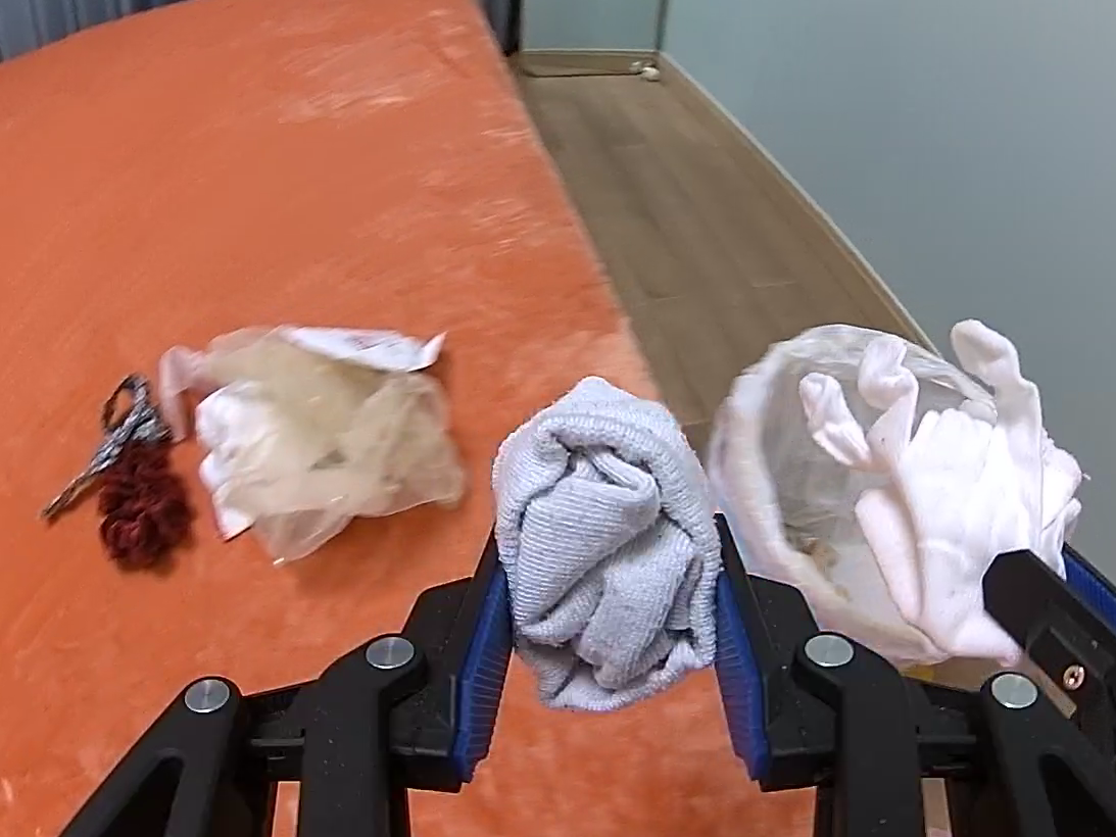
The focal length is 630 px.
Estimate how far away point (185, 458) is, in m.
0.35
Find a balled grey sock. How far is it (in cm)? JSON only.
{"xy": [604, 534], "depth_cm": 9.4}
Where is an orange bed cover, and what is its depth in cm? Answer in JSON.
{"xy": [93, 238], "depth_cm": 48.8}
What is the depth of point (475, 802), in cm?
24.6
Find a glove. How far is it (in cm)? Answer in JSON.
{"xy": [953, 481], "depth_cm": 13.8}
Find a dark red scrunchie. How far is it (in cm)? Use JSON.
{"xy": [140, 508], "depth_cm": 30.4}
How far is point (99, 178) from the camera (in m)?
0.56
